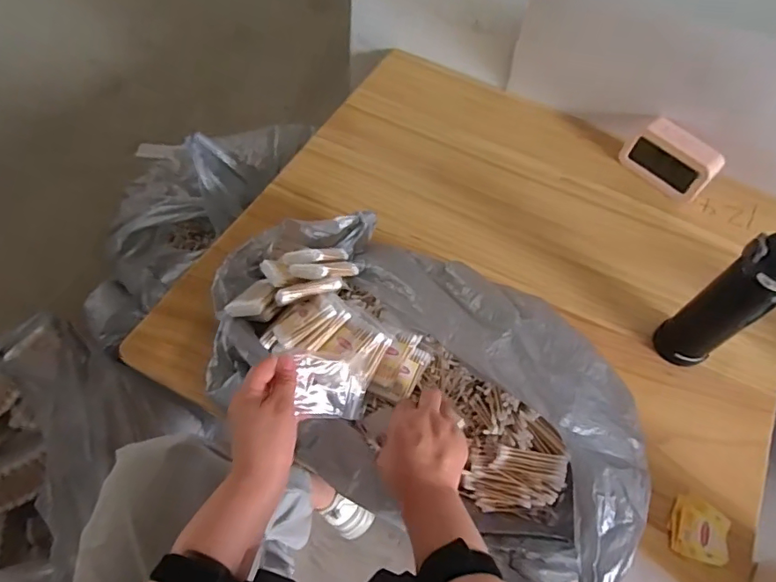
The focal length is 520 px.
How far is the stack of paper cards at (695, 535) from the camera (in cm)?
59.8
